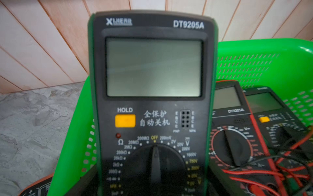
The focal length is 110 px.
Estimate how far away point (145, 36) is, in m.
0.064
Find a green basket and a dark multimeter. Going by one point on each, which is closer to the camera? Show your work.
Green basket: at (254, 45), depth ≈ 17.3 cm
Dark multimeter: at (153, 102), depth ≈ 6.8 cm
Depths: 6.8 < 17.3
Closer to the camera: dark multimeter
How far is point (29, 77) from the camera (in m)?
0.269
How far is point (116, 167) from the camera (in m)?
0.070
